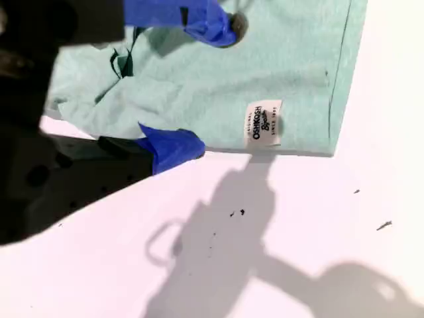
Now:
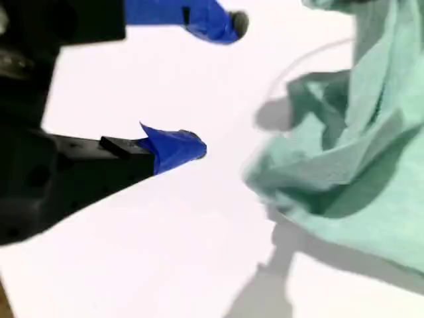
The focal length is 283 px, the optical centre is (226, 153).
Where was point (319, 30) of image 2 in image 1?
out of view
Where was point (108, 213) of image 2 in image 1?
out of view
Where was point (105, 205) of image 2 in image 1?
out of view
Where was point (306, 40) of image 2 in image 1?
out of view
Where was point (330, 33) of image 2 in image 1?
out of view
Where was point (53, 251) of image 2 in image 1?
out of view
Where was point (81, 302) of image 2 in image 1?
out of view
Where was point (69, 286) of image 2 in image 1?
out of view
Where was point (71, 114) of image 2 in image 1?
out of view
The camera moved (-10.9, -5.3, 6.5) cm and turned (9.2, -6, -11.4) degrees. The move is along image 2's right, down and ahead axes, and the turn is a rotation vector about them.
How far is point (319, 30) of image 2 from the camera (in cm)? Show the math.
Match in image 1: out of view, so can't triangulate
Depth by eye ≈ 20.3 cm
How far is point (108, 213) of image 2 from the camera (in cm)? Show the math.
Match in image 1: out of view, so can't triangulate
Depth by eye ≈ 27.6 cm
